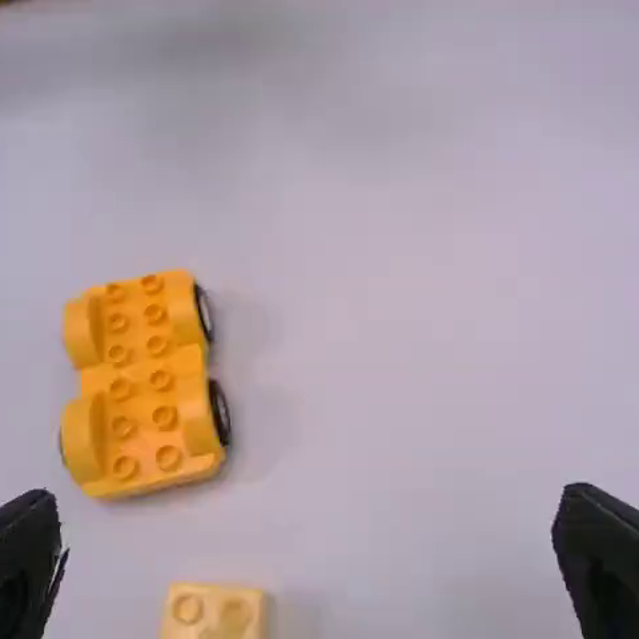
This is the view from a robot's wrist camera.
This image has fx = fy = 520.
lateral correction for the yellow block at (213, 611):
left
the yellow block at (213, 611) distance to camera:
16.8 centimetres
